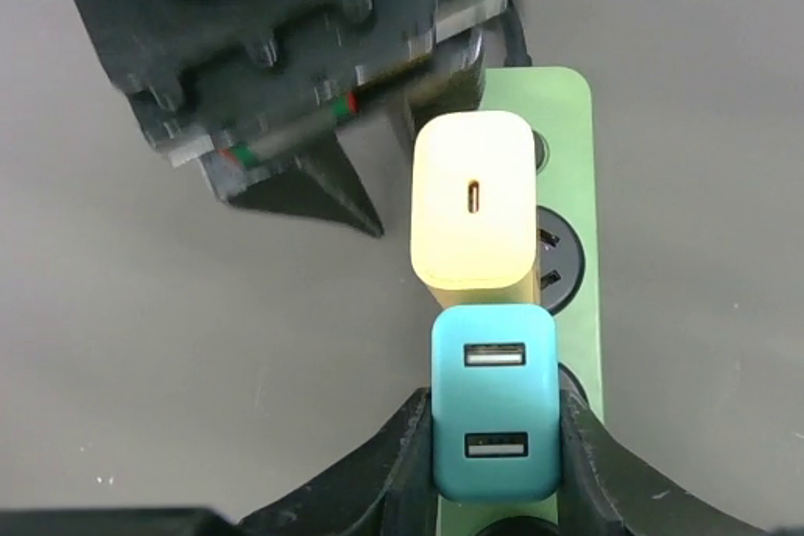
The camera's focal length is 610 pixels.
If you covered the half of the photo that does show the green socket strip near column 550, row 97, which half would stay visible, left or right?
left

For a person standing where the camera is and facing the same way, which hand, left or right, is nearer to the green socket strip near column 550, row 97?
right

